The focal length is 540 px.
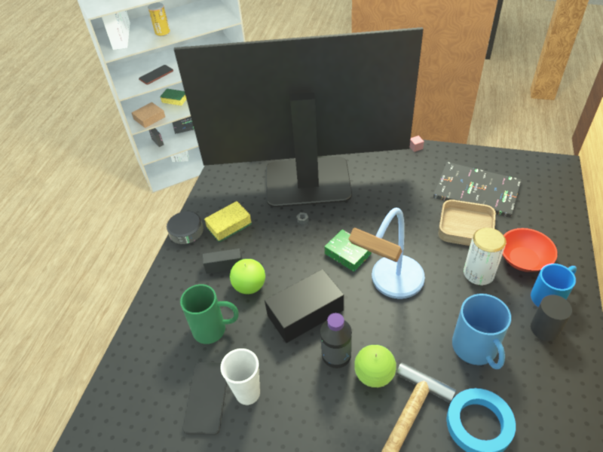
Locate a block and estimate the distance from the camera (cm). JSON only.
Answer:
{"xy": [221, 260], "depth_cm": 121.3}

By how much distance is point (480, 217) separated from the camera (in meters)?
1.303

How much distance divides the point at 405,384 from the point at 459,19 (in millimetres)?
1638

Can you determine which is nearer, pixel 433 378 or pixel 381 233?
pixel 381 233

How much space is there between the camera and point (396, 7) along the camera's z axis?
216.4cm

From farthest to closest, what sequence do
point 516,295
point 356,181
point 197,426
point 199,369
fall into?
point 356,181 > point 516,295 > point 199,369 > point 197,426

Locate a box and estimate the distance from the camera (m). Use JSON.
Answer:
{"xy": [346, 251], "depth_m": 1.225}

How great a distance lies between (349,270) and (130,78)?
66.23 inches

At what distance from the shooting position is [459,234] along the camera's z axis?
1270mm

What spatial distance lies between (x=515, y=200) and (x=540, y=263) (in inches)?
7.58

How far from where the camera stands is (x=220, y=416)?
100.2cm

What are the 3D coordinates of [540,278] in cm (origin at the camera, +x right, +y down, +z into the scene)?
(48.5, 10.6, 109.0)

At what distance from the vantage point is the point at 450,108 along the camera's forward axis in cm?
244.8

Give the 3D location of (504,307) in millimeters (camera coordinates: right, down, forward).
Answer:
(380, 153, 1007)

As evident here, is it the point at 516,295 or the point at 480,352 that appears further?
the point at 516,295

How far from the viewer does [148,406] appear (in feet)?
3.388

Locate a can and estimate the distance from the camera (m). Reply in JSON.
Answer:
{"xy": [484, 256], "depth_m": 1.101}

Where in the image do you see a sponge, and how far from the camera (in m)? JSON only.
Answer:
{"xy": [228, 221], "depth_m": 1.296}

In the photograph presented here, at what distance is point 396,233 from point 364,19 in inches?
50.73

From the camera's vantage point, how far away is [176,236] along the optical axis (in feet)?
4.203

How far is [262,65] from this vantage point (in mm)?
1158
